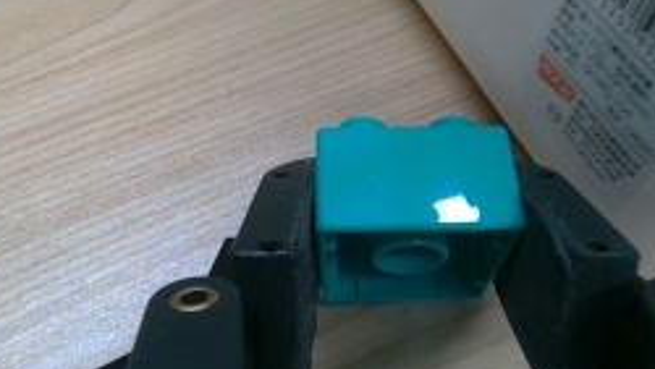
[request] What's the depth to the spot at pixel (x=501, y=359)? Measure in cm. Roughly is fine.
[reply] 11 centimeters
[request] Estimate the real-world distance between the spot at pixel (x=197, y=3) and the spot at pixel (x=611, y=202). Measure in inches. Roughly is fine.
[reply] 5 inches
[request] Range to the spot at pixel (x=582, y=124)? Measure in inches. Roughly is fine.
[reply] 4 inches
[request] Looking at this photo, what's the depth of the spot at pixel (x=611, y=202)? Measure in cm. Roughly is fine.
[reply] 9 centimeters
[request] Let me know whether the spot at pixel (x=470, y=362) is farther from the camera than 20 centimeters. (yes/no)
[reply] no
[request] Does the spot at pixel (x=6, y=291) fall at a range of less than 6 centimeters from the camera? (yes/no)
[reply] no
